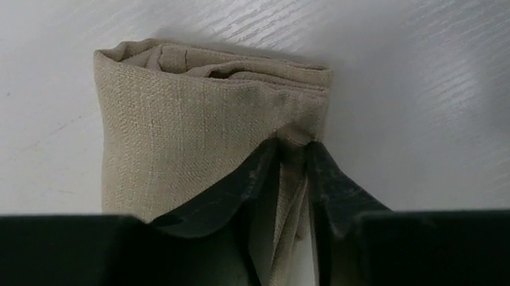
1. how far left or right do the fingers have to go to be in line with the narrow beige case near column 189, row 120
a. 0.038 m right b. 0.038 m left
b. 0.038 m left
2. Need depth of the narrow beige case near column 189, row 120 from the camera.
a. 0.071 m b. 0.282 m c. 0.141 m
c. 0.141 m
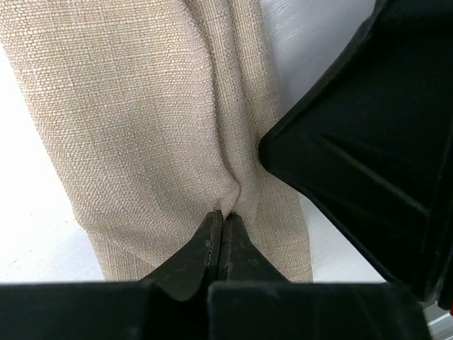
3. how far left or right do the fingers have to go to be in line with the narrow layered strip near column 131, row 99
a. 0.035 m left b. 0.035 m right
a. 0.035 m left
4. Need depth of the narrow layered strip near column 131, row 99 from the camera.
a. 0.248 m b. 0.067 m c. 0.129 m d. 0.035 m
c. 0.129 m
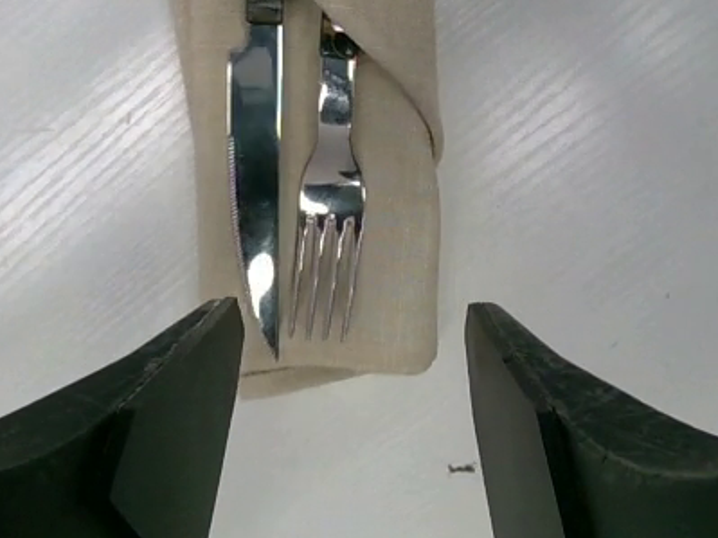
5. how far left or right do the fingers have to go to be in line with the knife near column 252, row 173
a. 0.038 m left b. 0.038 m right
a. 0.038 m left
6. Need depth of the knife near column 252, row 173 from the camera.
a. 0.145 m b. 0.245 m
b. 0.245 m
